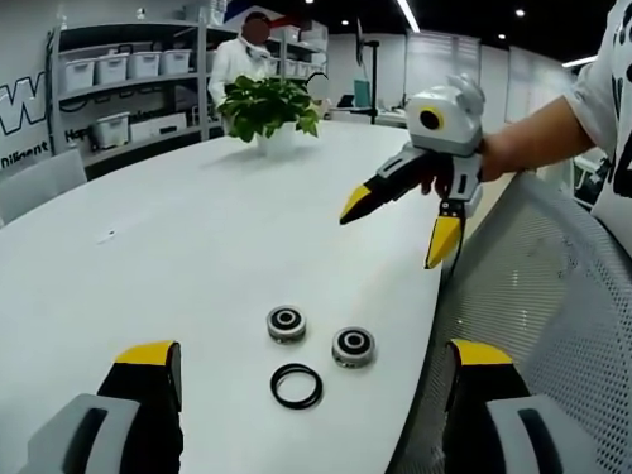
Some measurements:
**Looking at this photo, what's the depth of pixel 437,333? Use m. Roughly is fine. Digits only.**
0.3

**From the camera, how far is pixel 161,157? Use m. Roughly is fine. Digits only.**
1.0

**Less than 0.91 metres from the camera: is that where pixel 374,104 is?**
no

**What depth does the camera see pixel 395,140 at? Use m. Roughly is fine. Digits only.**
1.3

**Is it the case that pixel 154,96 is closer to the camera than pixel 276,27?**
yes

**How far is pixel 525,162 from me, looking through this camera? Use m. Roughly is fine. Digits only.**
0.3

**Give the 3D distance separating pixel 437,333 and pixel 154,96. Use m. Roughly is fine. Digits only.**
3.1

**What is the Euclidean distance between pixel 374,104 and pixel 276,27? Use m. Roughly is fine. Digits only.**
2.8

